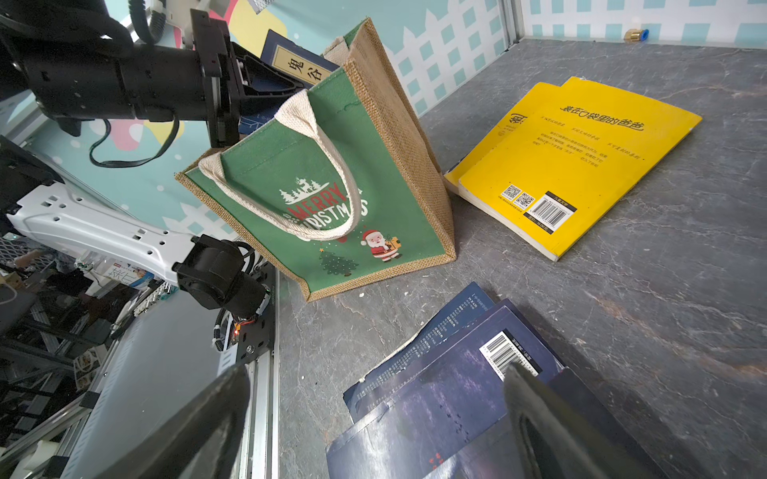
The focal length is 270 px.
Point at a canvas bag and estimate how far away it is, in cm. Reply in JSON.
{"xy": [326, 188], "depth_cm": 30.1}
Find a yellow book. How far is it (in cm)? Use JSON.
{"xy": [549, 180], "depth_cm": 30.6}
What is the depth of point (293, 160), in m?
0.274
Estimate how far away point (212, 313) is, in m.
0.566
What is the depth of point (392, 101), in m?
0.298
